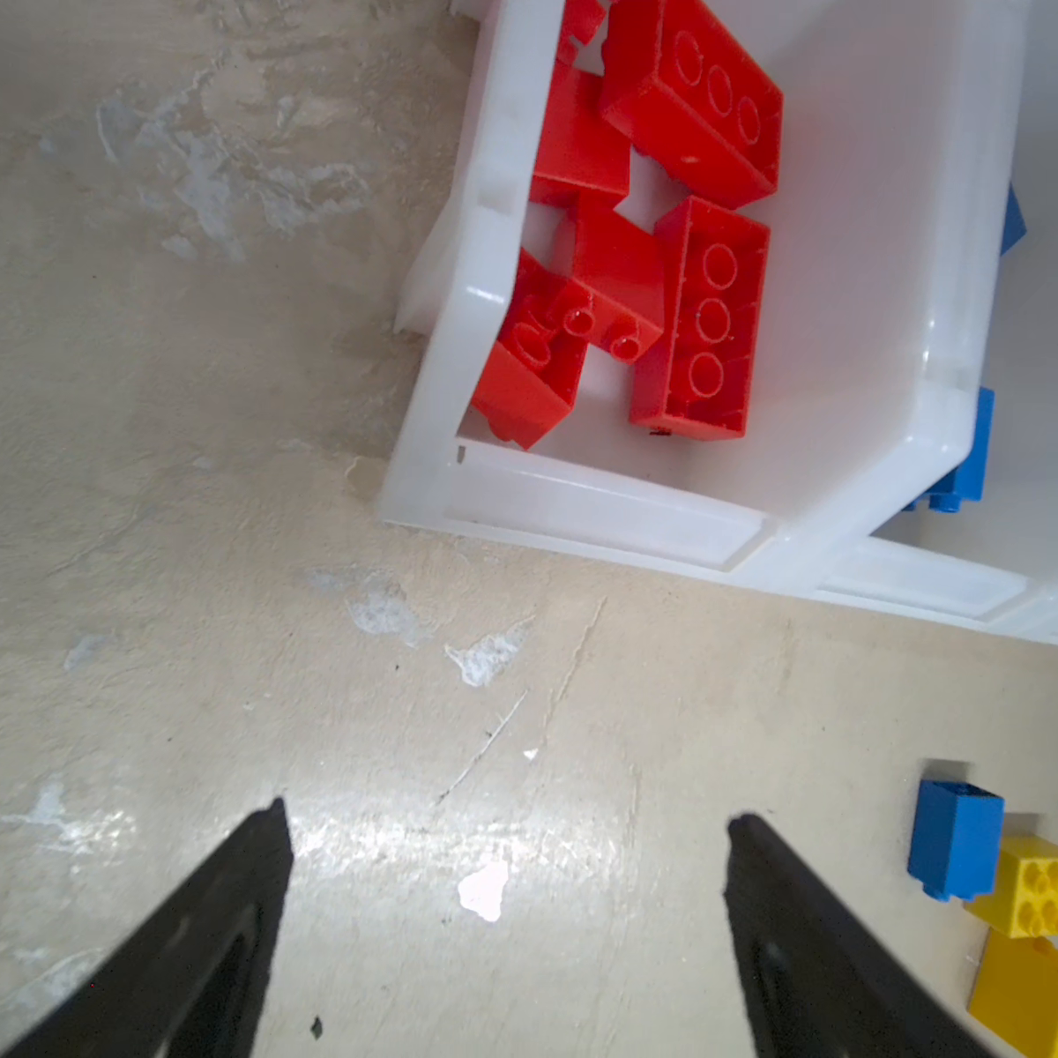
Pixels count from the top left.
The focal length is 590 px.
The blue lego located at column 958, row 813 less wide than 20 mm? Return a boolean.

false

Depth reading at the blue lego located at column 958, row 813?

242 mm

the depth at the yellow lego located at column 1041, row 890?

252 mm

